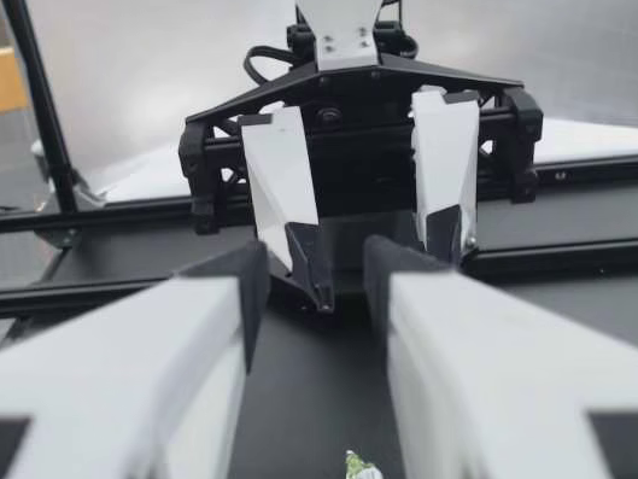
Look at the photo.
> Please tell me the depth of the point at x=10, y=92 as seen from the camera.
396.4 centimetres
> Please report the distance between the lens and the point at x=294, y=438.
52.0 centimetres
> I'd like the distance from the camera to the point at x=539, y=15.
91.3 centimetres
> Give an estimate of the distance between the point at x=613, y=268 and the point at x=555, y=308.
8.4 centimetres
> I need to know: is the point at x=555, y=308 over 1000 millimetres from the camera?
no
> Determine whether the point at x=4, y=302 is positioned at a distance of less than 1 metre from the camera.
yes
